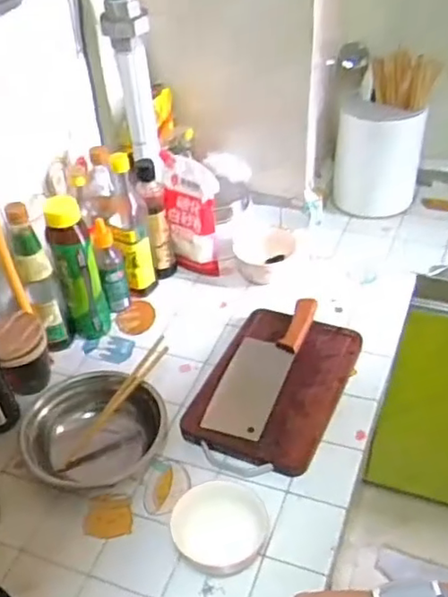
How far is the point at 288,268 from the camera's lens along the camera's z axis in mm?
1143

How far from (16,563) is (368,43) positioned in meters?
1.097

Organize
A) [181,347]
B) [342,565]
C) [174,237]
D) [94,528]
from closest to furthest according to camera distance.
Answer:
[94,528]
[181,347]
[174,237]
[342,565]

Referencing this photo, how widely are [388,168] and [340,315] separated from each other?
0.340 m

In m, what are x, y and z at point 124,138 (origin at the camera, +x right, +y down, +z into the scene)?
(-0.184, -0.286, 1.175)

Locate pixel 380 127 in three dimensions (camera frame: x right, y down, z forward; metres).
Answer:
(0.291, -0.310, 1.212)

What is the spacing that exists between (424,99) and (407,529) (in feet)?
3.505

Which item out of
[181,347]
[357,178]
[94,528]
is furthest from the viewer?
[357,178]

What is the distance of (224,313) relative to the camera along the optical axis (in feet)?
3.498

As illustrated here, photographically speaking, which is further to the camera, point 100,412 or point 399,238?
point 399,238

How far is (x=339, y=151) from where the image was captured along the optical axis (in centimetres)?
128.9

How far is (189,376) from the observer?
0.965m

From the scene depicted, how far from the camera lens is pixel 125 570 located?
706 mm

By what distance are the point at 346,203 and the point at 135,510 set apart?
785 millimetres

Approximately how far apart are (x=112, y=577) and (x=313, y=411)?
34.8cm

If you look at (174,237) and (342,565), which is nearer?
(174,237)

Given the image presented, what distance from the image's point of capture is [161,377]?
980 millimetres

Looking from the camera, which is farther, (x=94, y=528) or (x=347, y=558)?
(x=347, y=558)

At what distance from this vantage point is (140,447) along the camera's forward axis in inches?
33.62

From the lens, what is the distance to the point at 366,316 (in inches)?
42.32

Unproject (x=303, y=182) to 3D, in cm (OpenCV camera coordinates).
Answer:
(14.9, -21.2, 120.9)

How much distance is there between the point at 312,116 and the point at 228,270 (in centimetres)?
31.2

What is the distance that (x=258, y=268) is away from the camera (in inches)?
44.88
